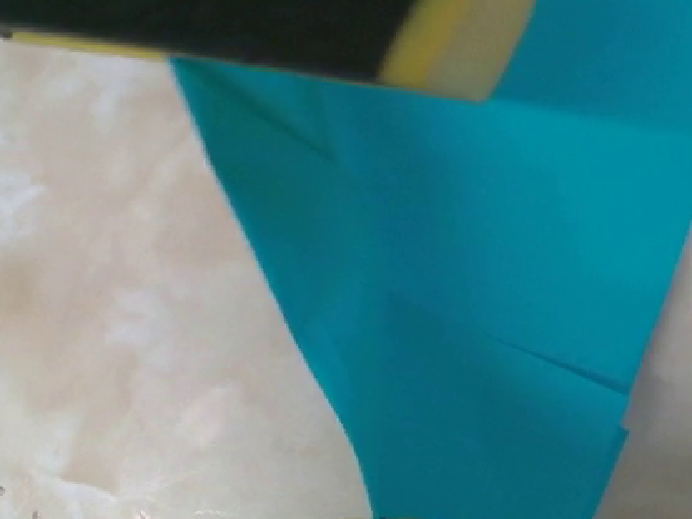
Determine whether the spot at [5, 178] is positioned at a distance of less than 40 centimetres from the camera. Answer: yes
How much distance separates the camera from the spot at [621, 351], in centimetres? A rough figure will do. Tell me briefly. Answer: From the lens, the spot at [621, 351] is about 12 centimetres away.
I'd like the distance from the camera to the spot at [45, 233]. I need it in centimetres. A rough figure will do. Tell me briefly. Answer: The z-distance from the camera to the spot at [45, 233] is 16 centimetres.
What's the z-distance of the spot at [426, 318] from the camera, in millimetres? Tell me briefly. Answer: The camera is separated from the spot at [426, 318] by 129 millimetres.
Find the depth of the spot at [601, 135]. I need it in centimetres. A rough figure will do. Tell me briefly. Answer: From the viewpoint of this photo, the spot at [601, 135] is 13 centimetres away.
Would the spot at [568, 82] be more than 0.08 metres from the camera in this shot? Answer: yes
